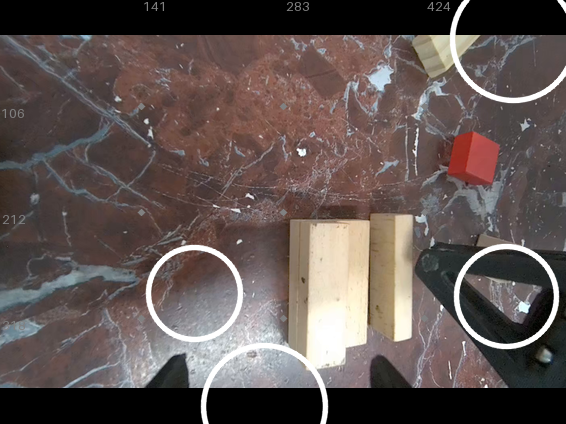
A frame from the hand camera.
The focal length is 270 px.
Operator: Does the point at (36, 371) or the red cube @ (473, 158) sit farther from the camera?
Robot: the red cube @ (473, 158)
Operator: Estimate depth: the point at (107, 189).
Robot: approximately 13.7 centimetres
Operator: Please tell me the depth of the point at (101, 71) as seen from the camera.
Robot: approximately 13.5 centimetres
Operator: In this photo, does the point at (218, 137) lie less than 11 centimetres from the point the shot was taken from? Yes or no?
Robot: no
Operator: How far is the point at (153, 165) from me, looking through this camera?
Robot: approximately 14.3 centimetres
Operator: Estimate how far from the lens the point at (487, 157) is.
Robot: approximately 20.8 centimetres
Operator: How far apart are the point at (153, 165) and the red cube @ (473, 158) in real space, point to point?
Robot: approximately 21.8 centimetres
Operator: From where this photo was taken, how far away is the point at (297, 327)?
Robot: approximately 15.8 centimetres
